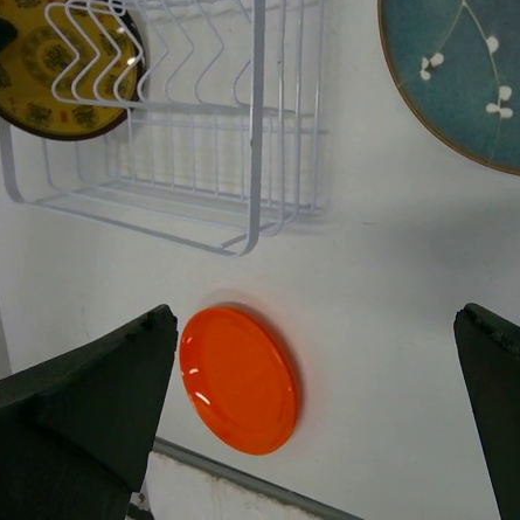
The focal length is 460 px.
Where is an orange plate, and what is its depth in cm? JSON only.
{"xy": [237, 371], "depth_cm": 45.6}
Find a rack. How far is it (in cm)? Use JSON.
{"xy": [209, 168], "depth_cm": 43.5}
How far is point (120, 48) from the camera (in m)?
0.429
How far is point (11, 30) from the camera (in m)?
0.363
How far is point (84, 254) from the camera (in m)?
0.580
